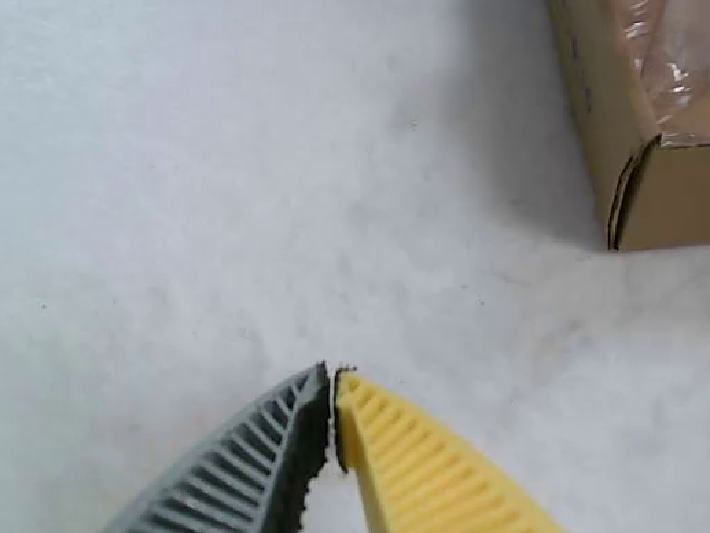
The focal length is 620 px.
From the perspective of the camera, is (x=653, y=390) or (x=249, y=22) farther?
(x=249, y=22)

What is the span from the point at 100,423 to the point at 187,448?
33mm

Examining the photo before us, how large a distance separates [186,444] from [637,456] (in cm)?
13.3

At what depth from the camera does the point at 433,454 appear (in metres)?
0.105

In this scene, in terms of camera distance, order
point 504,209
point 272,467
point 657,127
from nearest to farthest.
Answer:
point 272,467
point 657,127
point 504,209

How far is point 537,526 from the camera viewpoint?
0.087m

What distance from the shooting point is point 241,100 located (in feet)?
0.881

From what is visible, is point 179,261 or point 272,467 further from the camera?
point 179,261

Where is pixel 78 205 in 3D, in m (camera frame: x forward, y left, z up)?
(0.257, 0.113, 0.025)

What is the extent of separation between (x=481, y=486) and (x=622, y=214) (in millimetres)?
117

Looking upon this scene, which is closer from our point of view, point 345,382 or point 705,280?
point 345,382

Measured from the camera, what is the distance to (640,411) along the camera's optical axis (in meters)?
0.174

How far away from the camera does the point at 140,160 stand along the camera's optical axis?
10.35 inches

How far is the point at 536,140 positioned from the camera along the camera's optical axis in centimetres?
22.5

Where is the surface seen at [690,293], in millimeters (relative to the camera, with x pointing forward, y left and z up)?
(186, -101, -8)

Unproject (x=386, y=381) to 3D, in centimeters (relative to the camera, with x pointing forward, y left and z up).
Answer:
(19.2, -1.0, -3.6)

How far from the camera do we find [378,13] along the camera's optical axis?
278 mm

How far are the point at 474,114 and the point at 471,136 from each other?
0.035ft

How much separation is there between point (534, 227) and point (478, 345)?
4.7cm

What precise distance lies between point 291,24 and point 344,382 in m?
0.210

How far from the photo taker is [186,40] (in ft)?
0.970

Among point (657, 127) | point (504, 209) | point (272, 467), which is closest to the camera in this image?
point (272, 467)

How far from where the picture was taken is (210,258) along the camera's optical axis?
0.755 ft
